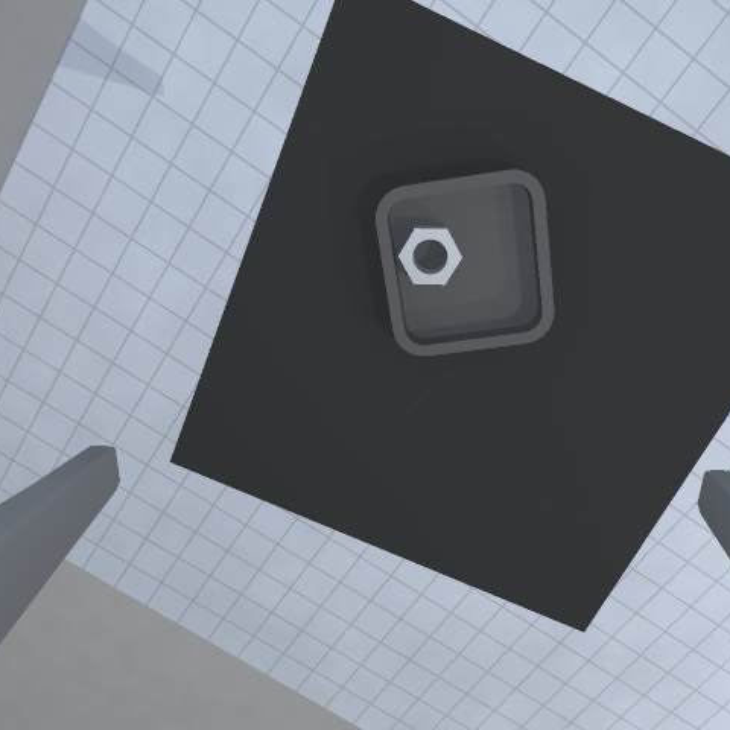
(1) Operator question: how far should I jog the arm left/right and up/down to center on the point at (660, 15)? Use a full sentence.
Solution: Pointing the fingers straight at the point at (660, 15) calls for a shift of 5.1in to the right and 4.6in up.
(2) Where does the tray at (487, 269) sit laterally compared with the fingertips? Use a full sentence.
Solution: Taken left-right from the claw, the tray is located 1.7in to the right.
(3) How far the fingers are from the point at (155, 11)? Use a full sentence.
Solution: The Euclidean distance from the gripper fingertips to the point at (155, 11) is 13.8in.
